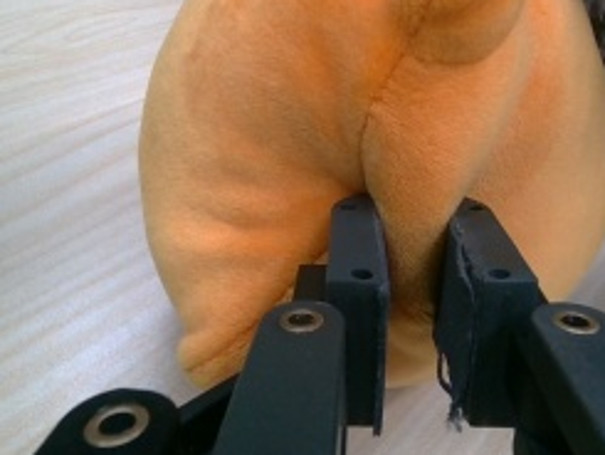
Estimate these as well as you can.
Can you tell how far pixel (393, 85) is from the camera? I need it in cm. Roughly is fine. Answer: 8 cm
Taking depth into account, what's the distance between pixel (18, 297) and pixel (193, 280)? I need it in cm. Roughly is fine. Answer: 9 cm
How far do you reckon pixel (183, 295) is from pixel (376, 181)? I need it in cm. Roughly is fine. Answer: 5 cm
